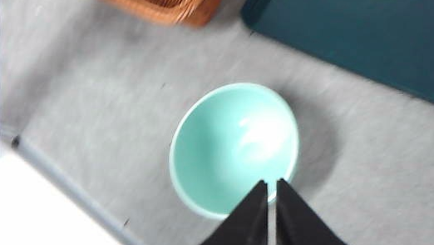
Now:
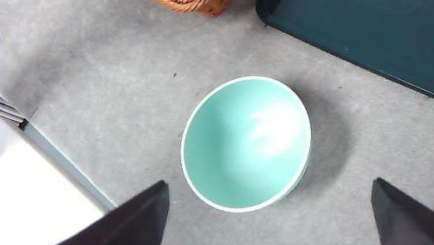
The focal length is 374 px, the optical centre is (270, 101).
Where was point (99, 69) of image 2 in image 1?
[88, 82]
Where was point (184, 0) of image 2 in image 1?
[169, 11]
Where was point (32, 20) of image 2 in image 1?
[19, 36]
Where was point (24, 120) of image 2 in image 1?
[17, 136]
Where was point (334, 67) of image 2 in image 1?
[320, 72]
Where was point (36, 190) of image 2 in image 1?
[28, 206]
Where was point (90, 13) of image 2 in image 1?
[77, 28]
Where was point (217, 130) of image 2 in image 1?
[206, 138]
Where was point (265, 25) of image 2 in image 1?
[251, 32]
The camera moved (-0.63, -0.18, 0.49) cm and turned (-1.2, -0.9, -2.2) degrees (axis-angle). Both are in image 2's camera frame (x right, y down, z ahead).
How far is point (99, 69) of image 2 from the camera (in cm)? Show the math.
Same point in image 1: (88, 82)
Lens distortion: small
With the camera's turn undone = (88, 82) rotated by (1.2, 0.9, 2.2) degrees = (96, 67)
Shift in x = 96 − 99 = -3 px, too small to triangulate
Depth ≈ 48.4 cm
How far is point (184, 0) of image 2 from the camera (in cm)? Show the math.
Same point in image 1: (169, 11)
Lens distortion: small
With the camera's turn undone = (169, 11) rotated by (1.2, 0.9, 2.2) degrees = (178, -1)
Shift in x = 178 − 184 = -6 px, too small to triangulate
Depth ≈ 39.6 cm
